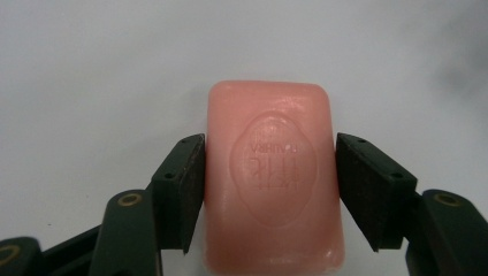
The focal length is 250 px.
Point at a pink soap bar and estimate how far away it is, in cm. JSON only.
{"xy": [273, 227], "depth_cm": 8.0}
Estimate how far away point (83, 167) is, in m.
0.12
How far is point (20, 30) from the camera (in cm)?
13.6
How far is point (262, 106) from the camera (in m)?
0.09
